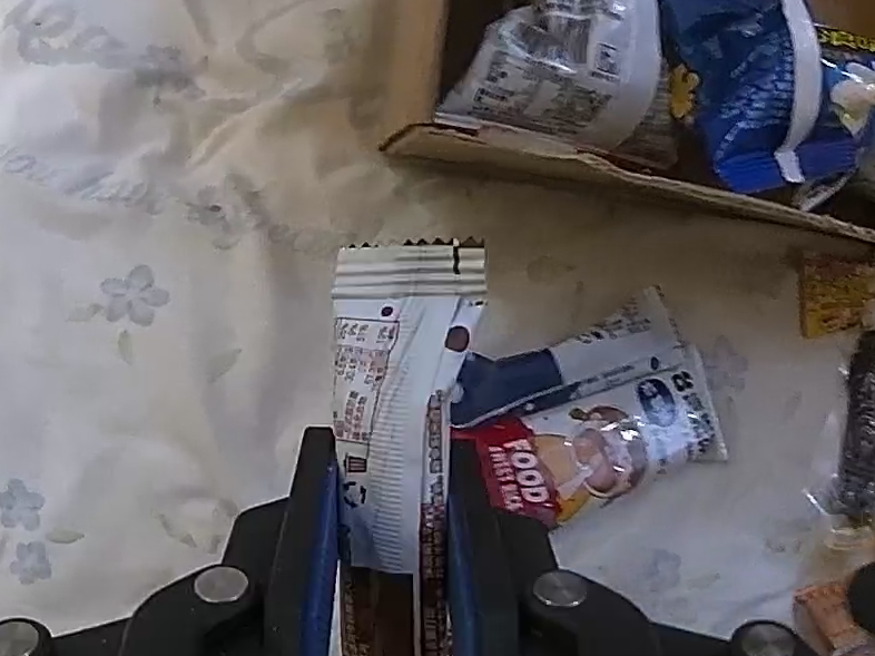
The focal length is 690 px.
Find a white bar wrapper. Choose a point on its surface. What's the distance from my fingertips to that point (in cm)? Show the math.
Where the fingertips would meet: at (385, 460), depth: about 13.1 cm
White bar wrapper: at (410, 309), depth: about 11.2 cm
Ahead = object depth - fingertip depth = 11.2 - 13.1 = -1.9 cm
Right of the fingertips: about 0.4 cm
Down from the fingertips: about -3.0 cm
Total distance = sqrt(ahead^2 + right^2 + down^2) = sqrt((-1.9)^2 + 0.4^2 + (-3.0)^2) = 3.6 cm
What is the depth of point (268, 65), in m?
0.244
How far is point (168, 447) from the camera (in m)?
0.195
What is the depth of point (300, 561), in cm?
8.0
